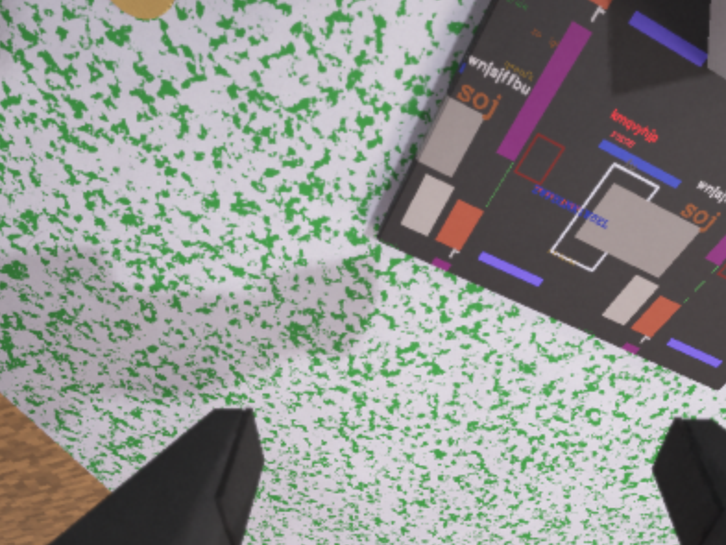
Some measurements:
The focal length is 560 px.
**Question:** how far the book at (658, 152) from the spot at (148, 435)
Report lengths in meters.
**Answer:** About 0.282 m, straight-line.

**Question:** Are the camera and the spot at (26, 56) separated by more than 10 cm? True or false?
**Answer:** true

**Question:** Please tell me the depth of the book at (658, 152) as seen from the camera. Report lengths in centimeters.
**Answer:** The camera is 18.7 cm from the book at (658, 152).

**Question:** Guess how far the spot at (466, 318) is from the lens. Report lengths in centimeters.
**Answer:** 24.5 cm from the camera.

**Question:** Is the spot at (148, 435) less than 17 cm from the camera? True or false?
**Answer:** false

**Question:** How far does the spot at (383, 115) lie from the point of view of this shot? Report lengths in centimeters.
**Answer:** Somewhere near 20.4 cm.

